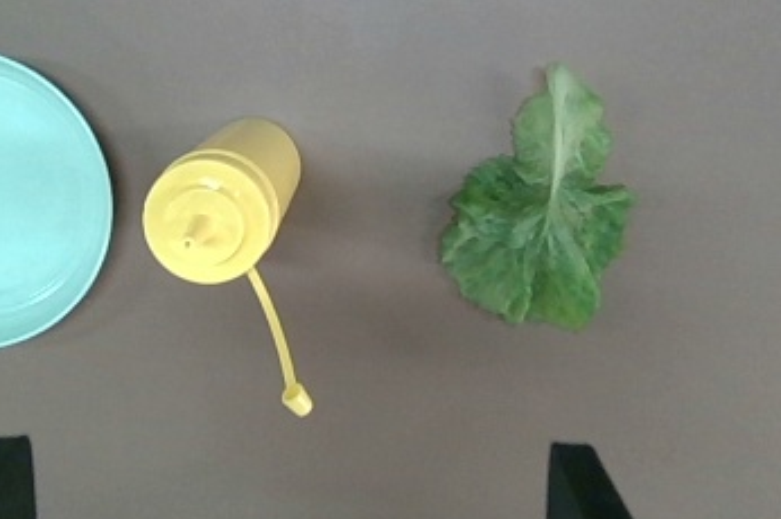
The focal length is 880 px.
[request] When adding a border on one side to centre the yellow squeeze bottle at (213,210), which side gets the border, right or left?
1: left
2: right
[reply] 1
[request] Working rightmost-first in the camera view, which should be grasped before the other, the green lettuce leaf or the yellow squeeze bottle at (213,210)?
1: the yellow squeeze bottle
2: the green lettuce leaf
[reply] 2
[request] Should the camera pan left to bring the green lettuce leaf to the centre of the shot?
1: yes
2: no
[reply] 2
